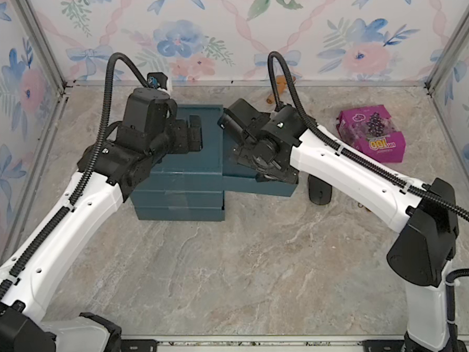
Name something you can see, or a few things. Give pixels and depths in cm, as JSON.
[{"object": "teal drawer cabinet", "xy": [184, 188], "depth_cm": 81.9}]
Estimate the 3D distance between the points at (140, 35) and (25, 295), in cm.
85.1
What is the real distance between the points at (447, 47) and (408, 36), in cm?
12.4
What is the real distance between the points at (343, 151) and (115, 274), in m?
0.593
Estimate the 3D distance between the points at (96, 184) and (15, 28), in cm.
76.3
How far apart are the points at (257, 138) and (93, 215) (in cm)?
26.7
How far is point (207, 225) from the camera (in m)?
0.939
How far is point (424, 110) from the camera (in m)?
1.178
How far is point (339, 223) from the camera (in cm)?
94.7
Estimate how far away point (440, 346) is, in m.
0.628
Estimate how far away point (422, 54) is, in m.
1.201
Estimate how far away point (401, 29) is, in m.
1.125
